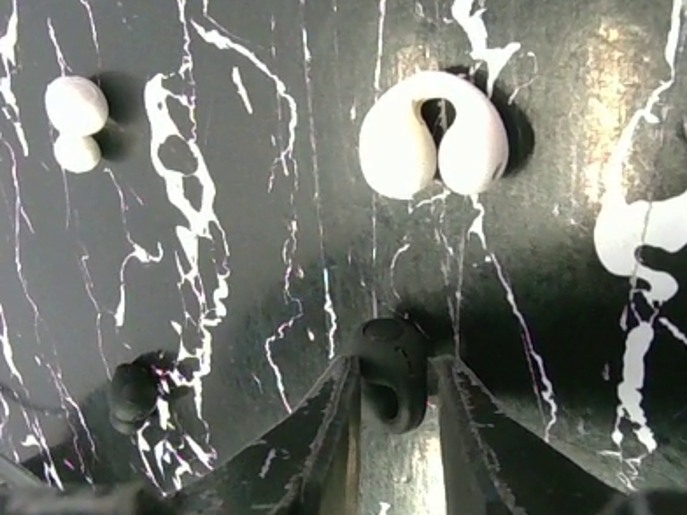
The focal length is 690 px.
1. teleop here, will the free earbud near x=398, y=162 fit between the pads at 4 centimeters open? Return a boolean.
true
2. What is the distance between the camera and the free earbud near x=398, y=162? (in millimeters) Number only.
127
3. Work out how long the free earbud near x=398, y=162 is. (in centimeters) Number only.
2.7
